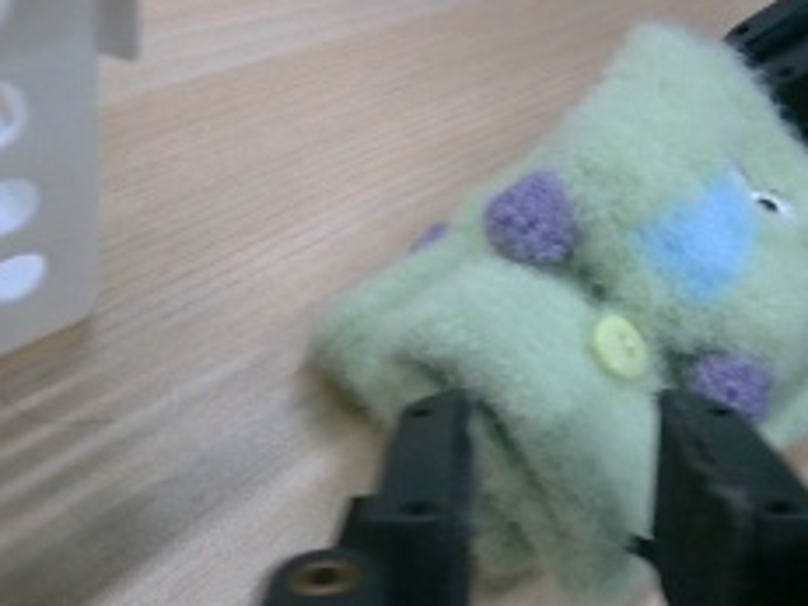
Poking the green plush toy so it moves away from the image's vertical centre line: left or right side?
left
Drawing a vertical divider line midway between the green plush toy and the purple pompom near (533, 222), which side of it is the green plush toy on, right or left?
right
Should the camera swing right or left to carry the purple pompom away from the centre of the view?
left
